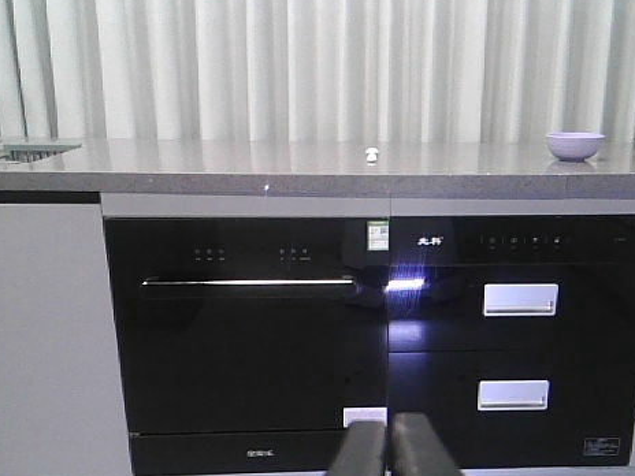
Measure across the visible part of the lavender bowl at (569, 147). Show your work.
Real size: about 11.1 cm
Edge pixels: (549, 147), (600, 147)
Apparent size = 600 - 549 = 51 px
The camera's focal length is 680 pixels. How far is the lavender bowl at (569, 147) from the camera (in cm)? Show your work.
Depth = focal length * real size / apparent size = 680 * 11.1 / 51 = 148.0 cm
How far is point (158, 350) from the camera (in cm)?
146.2
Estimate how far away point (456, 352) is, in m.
1.53
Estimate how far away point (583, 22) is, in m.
1.93
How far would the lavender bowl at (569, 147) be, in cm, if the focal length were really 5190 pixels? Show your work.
Depth = focal length * real size / apparent size = 5190 * 11.1 / 51 = 1129.6 cm
